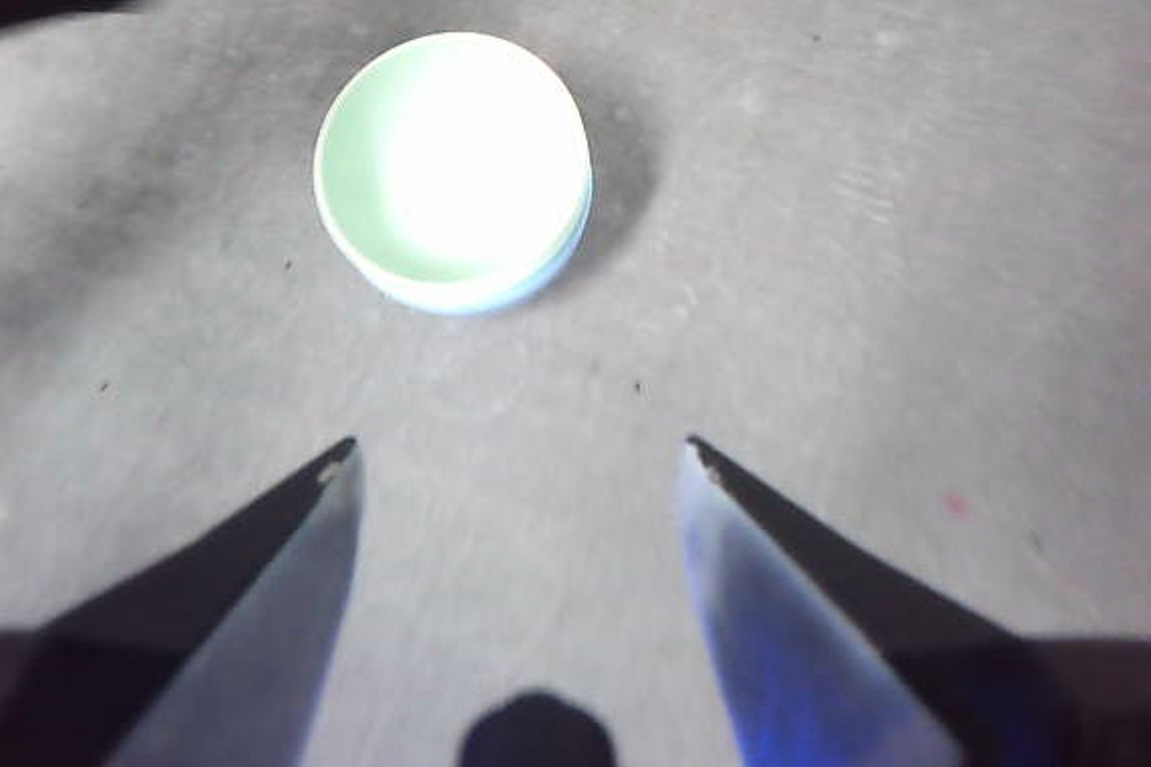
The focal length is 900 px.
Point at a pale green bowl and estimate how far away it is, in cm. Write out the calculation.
Pixel: (451, 151)
Endpoints: (424, 37), (479, 309)
Span in the image = √((479 - 424)² + (309 - 37)²) = 278 px
True span ≈ 14.7 cm
Depth = focal length × true span / span in the image = 900 × 14.7 / 278 = 47.6 cm
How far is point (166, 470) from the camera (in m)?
0.49
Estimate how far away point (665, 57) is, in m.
0.55
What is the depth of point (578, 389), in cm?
47.9
